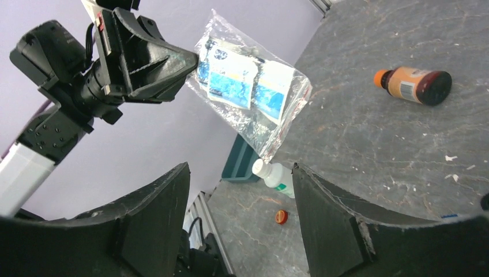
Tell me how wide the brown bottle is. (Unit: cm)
Approximately 4.2 cm.

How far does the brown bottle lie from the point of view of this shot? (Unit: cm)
Approximately 31.7 cm.

